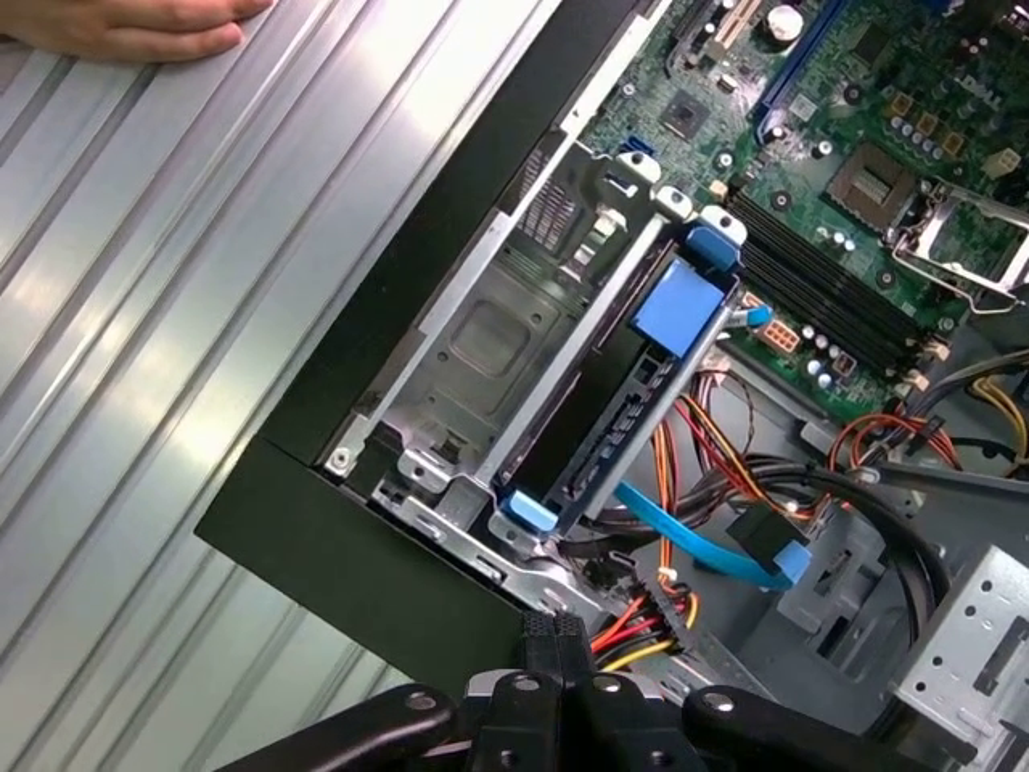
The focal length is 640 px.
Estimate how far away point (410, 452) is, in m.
0.204
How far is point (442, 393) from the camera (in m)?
0.359
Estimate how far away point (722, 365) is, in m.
0.351
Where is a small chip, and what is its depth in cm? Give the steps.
Position in the image: (684, 116)
Edges: (673, 132), (696, 99)
Apparent size = sqrt((696 - 673)**2 + (132 - 99)**2) = 40 px
Physical size ~ 2.3 cm
Depth = focal length * physical size / apparent size = 640 * 2.3 / 40 = 36.8 cm
